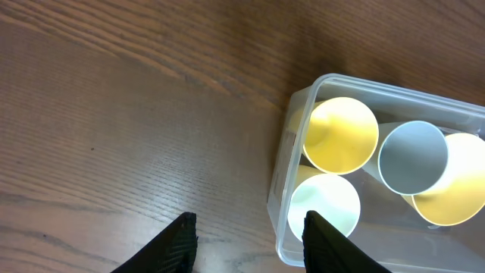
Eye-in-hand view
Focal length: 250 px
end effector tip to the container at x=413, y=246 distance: 39.6 centimeters
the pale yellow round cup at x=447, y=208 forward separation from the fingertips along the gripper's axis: 17.2 centimeters
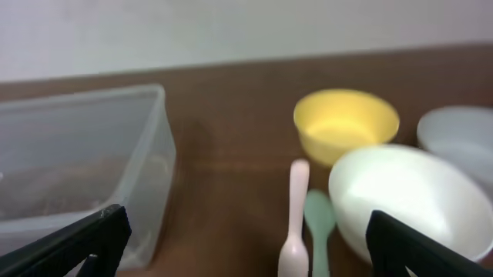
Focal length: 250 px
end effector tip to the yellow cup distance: 30.2 centimeters
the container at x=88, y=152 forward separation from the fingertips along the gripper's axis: 23.5 centimeters
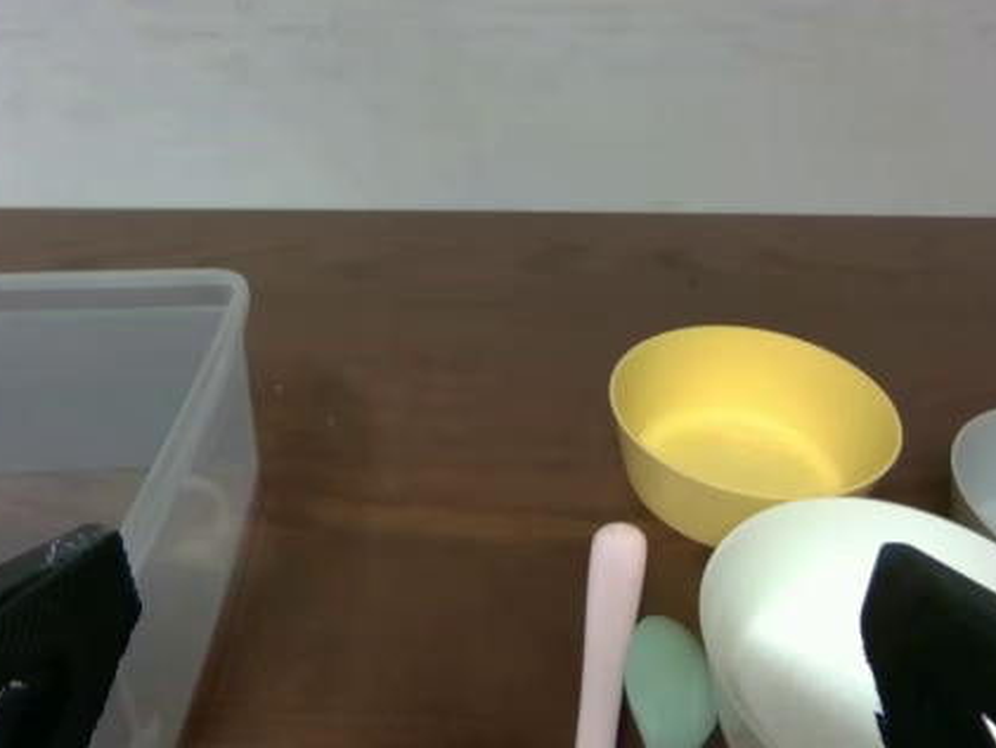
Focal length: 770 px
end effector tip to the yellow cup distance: 31.5 centimeters
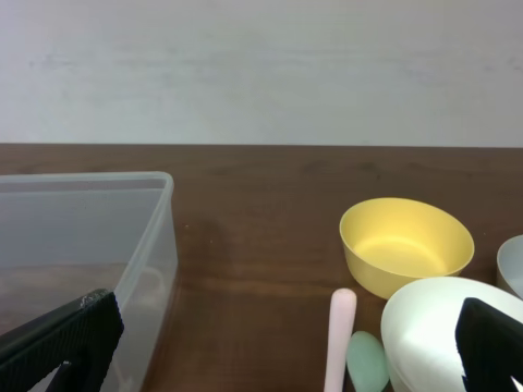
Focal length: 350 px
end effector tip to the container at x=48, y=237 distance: 33.7 centimeters
